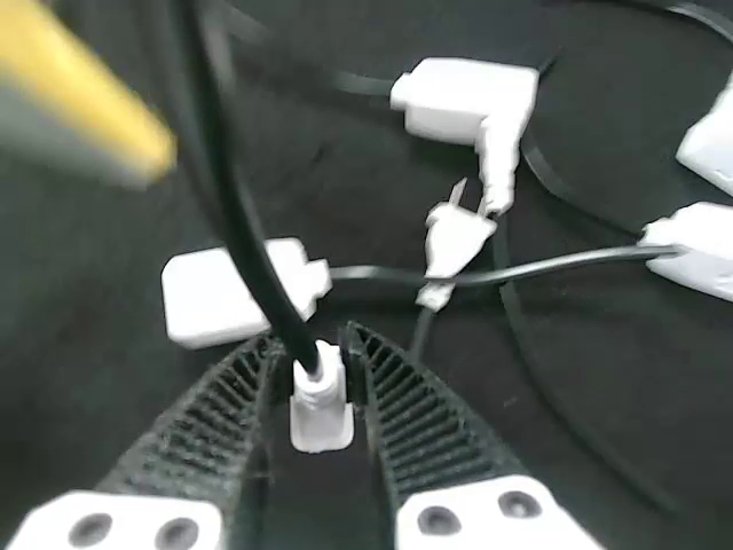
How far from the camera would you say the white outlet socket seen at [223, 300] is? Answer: 7.2 in
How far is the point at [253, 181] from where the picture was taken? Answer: 8.9 in
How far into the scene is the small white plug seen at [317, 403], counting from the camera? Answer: 4.8 in
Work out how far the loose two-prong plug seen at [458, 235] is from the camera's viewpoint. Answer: 8.1 in
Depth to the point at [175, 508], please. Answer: 2.9 in
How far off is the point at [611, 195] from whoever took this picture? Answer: 8.8 in
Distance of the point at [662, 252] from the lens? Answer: 7.9 in
